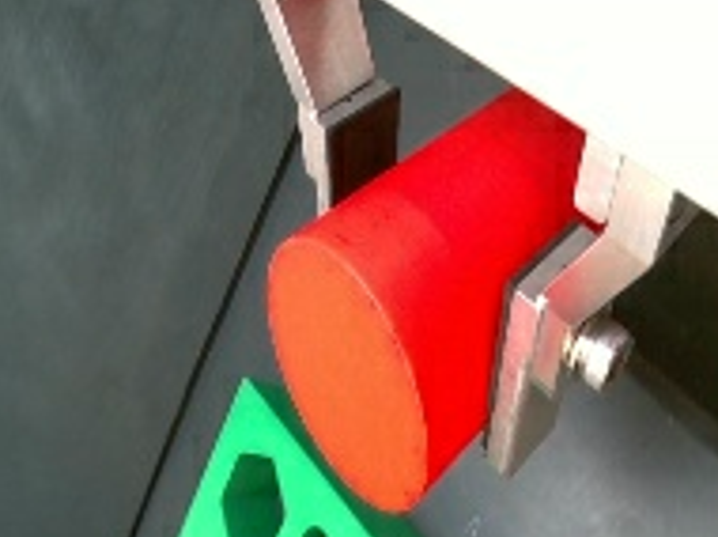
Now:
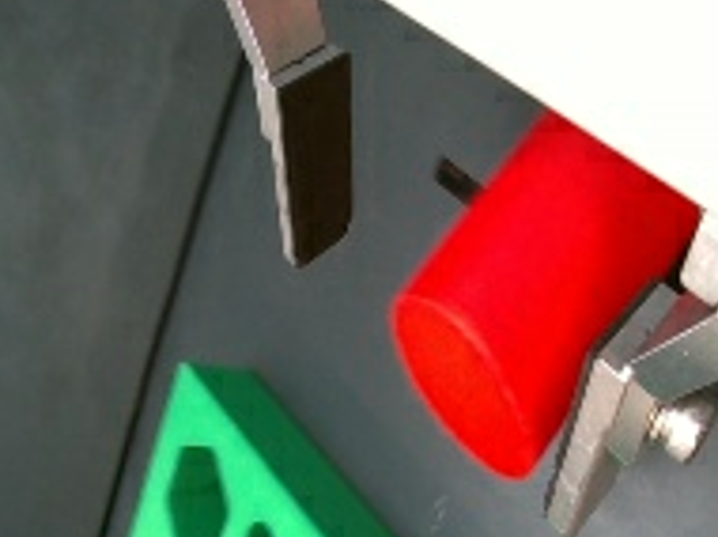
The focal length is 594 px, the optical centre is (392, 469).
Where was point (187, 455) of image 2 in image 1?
[245, 462]
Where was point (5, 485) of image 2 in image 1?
[50, 474]
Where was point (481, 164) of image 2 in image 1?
hidden
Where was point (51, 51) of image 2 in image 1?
[135, 86]
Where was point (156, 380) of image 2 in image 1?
[201, 388]
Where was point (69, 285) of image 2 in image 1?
[129, 295]
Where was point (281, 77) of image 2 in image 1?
moved
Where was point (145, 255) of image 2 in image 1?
[201, 274]
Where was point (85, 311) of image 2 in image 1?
[141, 320]
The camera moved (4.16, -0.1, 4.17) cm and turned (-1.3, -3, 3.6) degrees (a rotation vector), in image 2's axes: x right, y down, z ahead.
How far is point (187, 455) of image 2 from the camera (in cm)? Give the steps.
Same point in image 1: (245, 462)
Lens distortion: small
Without the rotation = (245, 462) rotated by (1.3, 3, -3.6) degrees = (277, 457)
Shift in x = 277 - 187 = 90 px
Pixels from centre = 277 - 392 = -115 px
Depth = (focal length * move right - pixels from centre * move ahead) / shift = (594 * 4.16 - (-115) * 4.17) / 90 = (2471.04 - (-479.55)) / 90 = 2950.59 / 90 = 32.8 cm
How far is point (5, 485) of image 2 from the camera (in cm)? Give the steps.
Same point in image 1: (50, 474)
Lens distortion: small
Without the rotation = (50, 474) rotated by (1.3, 3, -3.6) degrees = (91, 480)
Shift in x = 91 - 5 = 86 px
Pixels from centre = 91 - 392 = -301 px
Depth = (focal length * move right - pixels from centre * move ahead) / shift = (594 * 4.16 - (-301) * 4.17) / 86 = (2471.04 - (-1255.17)) / 86 = 3726.21 / 86 = 43.3 cm
